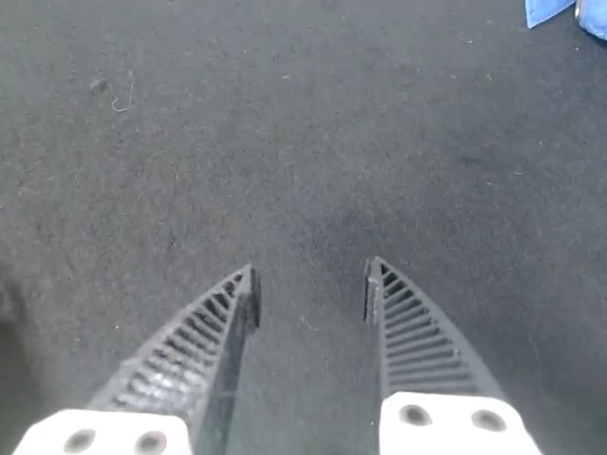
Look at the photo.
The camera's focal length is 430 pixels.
What distance is the point at (63, 109) from the camera at (centimeters)? 24.0 centimeters
Tell me how far into the scene the point at (330, 321) sits, measured from the camera. In centimeters, please. 18.4 centimeters
What depth does the camera see the point at (349, 25) at (centimeters)? 24.1 centimeters
Checking: how far is the point at (193, 408) from the point at (349, 25) (centimeters)? 22.2 centimeters
camera to the point at (193, 67) distance pls
In centimeters, please. 24.1 centimeters
